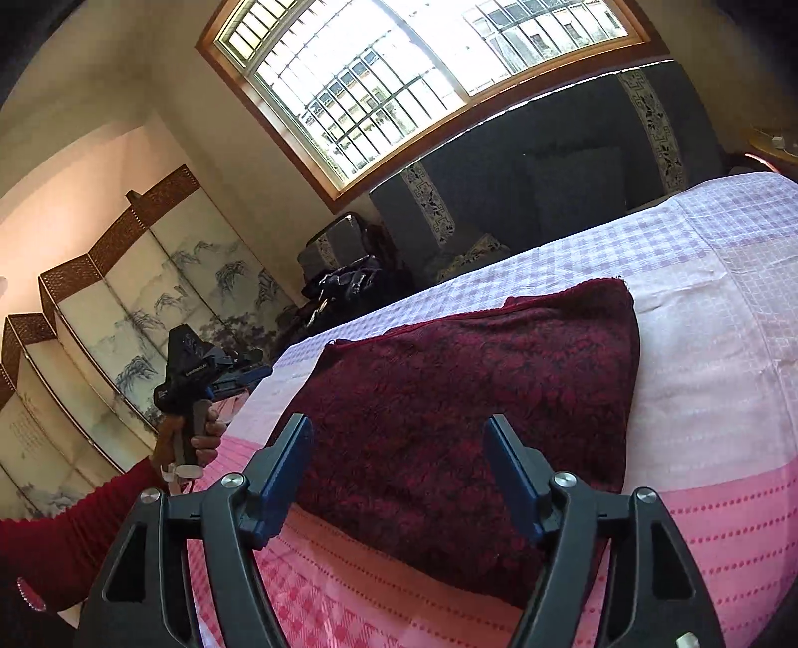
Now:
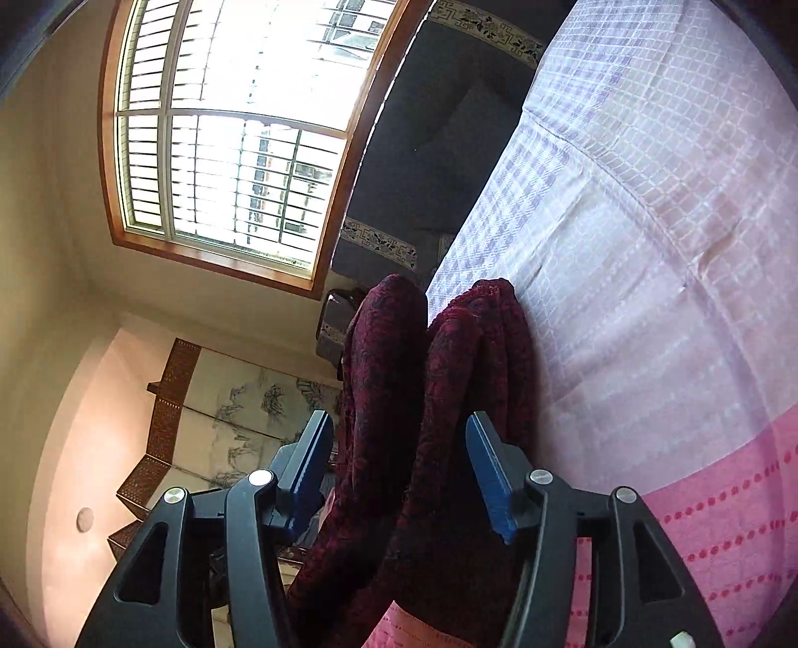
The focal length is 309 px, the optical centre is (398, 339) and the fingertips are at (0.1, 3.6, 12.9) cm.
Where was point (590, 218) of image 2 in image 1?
[710, 300]
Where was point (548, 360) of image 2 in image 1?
[653, 370]
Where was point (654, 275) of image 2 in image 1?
[745, 356]
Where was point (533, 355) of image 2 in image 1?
[637, 362]
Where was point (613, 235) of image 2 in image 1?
[724, 320]
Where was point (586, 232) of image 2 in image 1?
[705, 307]
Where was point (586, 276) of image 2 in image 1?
[698, 332]
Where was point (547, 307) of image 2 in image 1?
[659, 334]
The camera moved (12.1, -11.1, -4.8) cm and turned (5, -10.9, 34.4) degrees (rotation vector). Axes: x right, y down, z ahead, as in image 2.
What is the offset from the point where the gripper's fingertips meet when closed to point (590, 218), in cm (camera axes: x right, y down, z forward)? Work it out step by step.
Same point in image 1: (710, 300)
Lens distortion: too large to triangulate
Depth by eye ≈ 18.2 cm
Right of the camera ≈ 14.1 cm
Down from the camera ≈ -8.9 cm
Offset = (right, down, depth) − fingertips = (14.1, -8.9, 18.2) − (0.1, 3.6, 12.9) = (14.0, -12.5, 5.3) cm
Would closing now pinch that exact spot? no
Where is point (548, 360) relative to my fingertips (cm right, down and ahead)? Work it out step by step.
Same point in image 1: (653, 370)
Lens distortion: too large to triangulate
Depth by eye ≈ 20.2 cm
Right of the camera ≈ 10.7 cm
Down from the camera ≈ 1.5 cm
Offset = (right, down, depth) − fingertips = (10.7, 1.5, 20.2) − (0.1, 3.6, 12.9) = (10.6, -2.1, 7.3) cm
Would closing now pinch that exact spot? no
